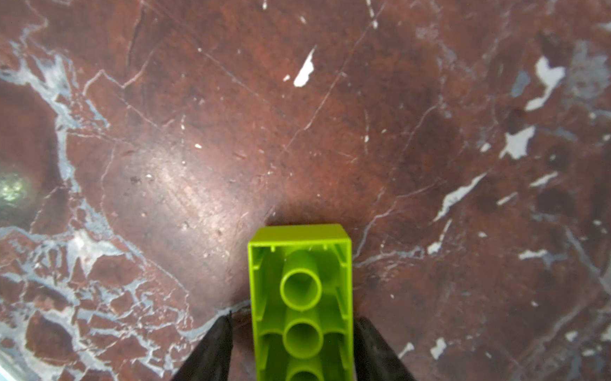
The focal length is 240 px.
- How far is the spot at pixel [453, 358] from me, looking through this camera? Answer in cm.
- 10.2 cm
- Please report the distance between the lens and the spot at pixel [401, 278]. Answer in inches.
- 3.9 in
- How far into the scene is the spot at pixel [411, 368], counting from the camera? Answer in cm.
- 10.2 cm
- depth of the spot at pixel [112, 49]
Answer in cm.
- 8.7 cm
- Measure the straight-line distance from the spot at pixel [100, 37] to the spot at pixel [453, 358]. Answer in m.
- 0.186 m
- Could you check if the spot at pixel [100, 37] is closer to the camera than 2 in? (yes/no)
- No
